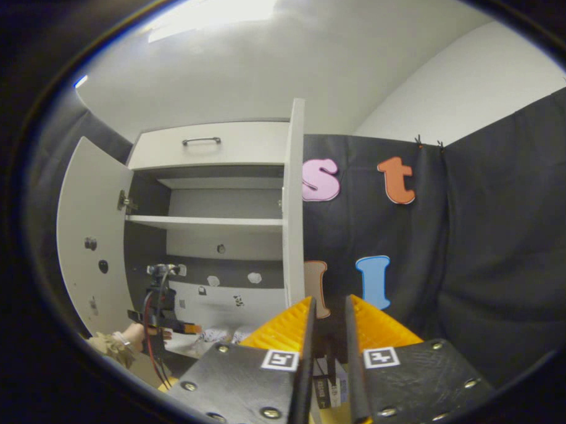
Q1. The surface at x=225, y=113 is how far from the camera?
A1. About 1.901m.

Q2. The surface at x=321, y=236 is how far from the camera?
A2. About 0.750m.

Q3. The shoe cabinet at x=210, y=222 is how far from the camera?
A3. About 0.448m.

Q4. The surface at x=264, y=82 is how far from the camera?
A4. About 1.480m.

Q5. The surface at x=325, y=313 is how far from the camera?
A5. About 0.675m.

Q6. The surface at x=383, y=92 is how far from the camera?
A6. About 1.490m.

